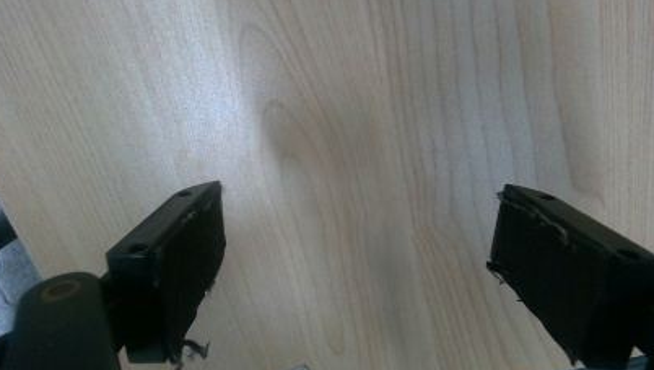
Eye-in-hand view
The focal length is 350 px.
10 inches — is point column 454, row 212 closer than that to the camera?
Yes

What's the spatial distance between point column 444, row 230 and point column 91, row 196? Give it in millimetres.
154 millimetres

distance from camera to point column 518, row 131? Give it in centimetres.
14.7 centimetres

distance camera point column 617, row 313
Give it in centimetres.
6.6 centimetres

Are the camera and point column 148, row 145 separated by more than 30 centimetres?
No

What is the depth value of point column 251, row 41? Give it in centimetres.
13.4 centimetres

